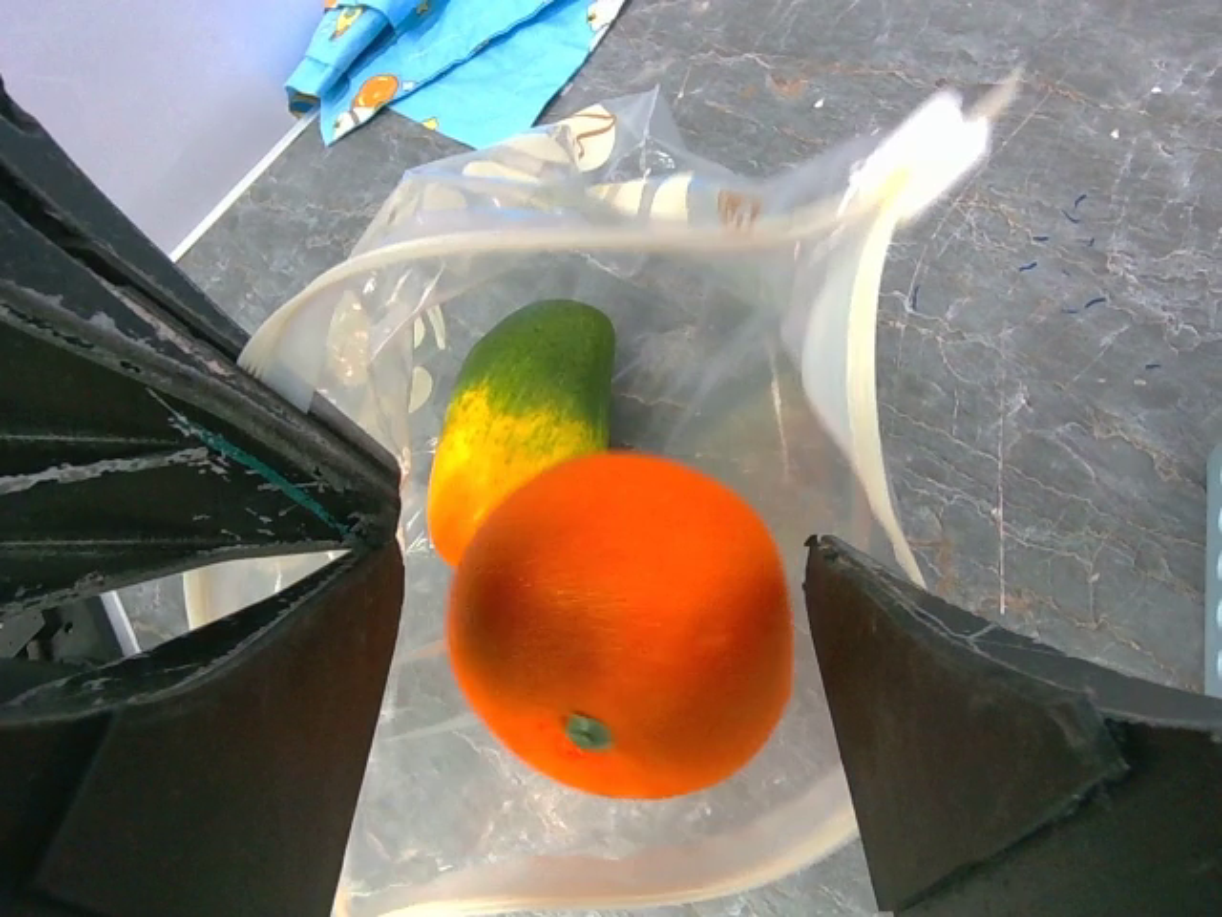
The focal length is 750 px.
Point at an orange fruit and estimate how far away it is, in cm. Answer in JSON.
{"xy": [621, 629], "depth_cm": 13.3}
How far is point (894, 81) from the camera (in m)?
0.341
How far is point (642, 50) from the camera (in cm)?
40.3
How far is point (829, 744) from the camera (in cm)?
26.2
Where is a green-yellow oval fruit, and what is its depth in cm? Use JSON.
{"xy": [527, 409], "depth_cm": 25.2}
